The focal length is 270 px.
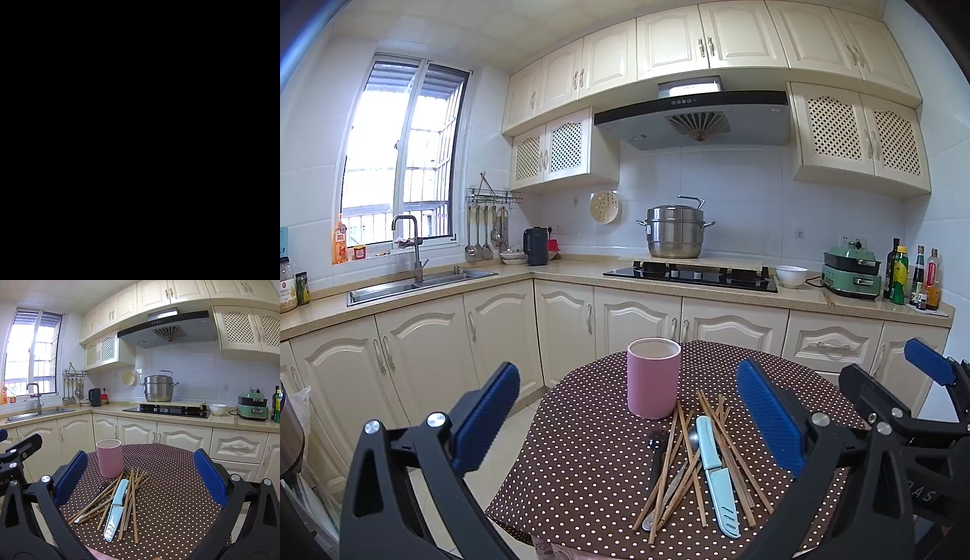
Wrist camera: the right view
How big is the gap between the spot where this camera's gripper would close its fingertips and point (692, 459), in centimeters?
23.7

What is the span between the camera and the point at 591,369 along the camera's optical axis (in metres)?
0.534

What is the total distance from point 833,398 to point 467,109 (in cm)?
232.8

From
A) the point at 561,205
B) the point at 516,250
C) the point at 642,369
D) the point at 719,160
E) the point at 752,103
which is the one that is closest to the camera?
the point at 642,369

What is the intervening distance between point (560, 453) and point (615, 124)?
1.301 metres

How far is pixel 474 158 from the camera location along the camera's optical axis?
1.439m

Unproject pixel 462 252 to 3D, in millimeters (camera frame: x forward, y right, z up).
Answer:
(1489, -1084, 233)

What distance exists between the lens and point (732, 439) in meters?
0.313

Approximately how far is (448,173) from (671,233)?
4.997 feet

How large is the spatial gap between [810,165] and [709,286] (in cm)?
71.4

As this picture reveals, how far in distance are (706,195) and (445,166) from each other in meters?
1.731

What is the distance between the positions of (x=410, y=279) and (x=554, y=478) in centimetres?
147.6

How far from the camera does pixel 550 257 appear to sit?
1.836m

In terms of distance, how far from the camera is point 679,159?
4.696 feet

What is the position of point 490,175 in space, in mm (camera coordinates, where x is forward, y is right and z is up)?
(1581, -967, 807)

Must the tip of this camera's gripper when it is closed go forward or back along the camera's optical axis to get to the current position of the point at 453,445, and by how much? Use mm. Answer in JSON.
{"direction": "back", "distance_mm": 72}

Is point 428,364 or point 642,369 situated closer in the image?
point 642,369

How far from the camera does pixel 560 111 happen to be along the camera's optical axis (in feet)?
4.379

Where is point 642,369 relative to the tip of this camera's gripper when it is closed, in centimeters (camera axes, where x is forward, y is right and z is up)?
(23.3, 2.2, -8.0)

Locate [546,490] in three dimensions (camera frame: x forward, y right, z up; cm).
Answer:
(22.8, -9.2, -23.2)

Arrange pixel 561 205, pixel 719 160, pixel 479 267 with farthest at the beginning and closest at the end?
pixel 561 205 > pixel 479 267 > pixel 719 160

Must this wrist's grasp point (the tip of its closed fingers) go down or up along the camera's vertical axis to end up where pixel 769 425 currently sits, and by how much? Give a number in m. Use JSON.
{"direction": "down", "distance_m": 0.018}

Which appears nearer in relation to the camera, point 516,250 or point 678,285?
point 678,285

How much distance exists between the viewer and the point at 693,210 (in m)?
1.150

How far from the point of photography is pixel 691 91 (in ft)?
3.186

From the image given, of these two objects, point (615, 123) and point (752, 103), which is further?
point (615, 123)

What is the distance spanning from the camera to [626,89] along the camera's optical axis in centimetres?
109.7
